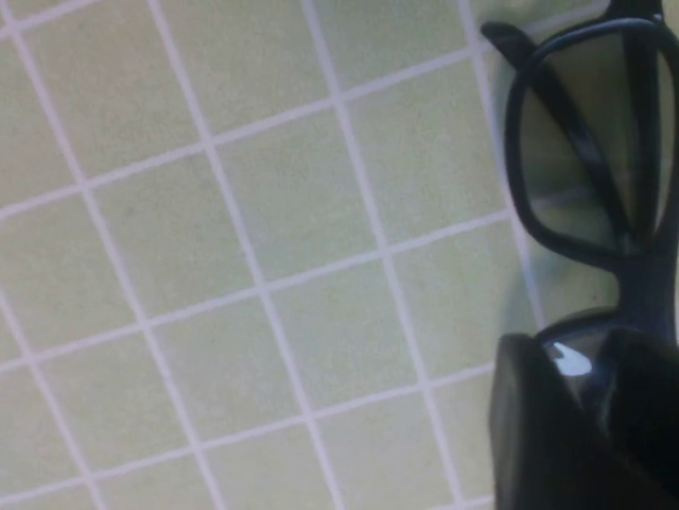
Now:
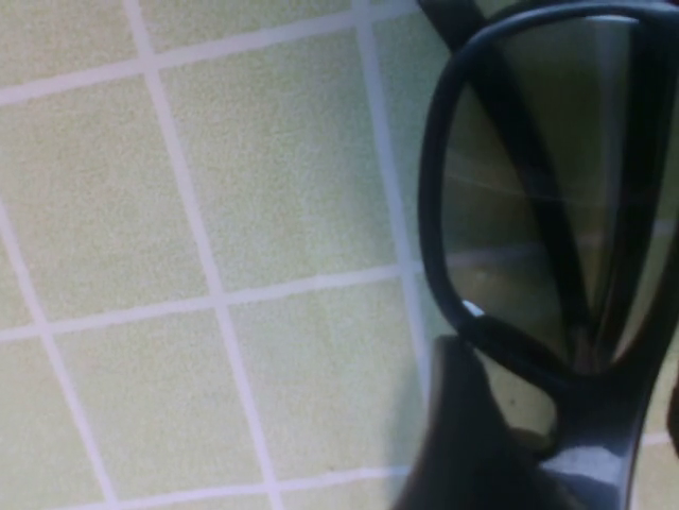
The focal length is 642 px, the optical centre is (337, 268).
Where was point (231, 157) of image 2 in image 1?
[391, 151]
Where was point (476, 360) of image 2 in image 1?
on the gripper
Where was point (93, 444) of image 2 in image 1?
[296, 370]
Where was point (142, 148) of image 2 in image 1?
[331, 152]
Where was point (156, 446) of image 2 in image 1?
[341, 366]
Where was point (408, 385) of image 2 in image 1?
[519, 296]
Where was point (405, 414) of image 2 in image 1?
[518, 318]
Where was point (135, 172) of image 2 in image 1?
[326, 169]
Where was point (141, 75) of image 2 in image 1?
[331, 104]
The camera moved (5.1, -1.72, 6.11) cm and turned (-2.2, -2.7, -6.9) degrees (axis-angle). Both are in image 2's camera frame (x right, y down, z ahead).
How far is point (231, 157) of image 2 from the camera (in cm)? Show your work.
Same point in image 1: (391, 151)
Lens distortion: small
With the camera's turn undone = (391, 151) rotated by (2.2, 2.7, 6.9) degrees = (437, 134)
Parallax in x = 437 - 231 = 206 px
Pixels from centre = 437 - 337 = 100 px
Depth = (focal length × move right - pixels from centre × move ahead) / parallax = (642 × 5.1 - 100 × 6.11) / 206 = (3274.2 - 611) / 206 = 2663.2 / 206 = 12.9 cm
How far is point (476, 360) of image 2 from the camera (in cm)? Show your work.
Same point in image 1: it moves with the camera, so can't triangulate
Depth by eye ≈ 9.8 cm
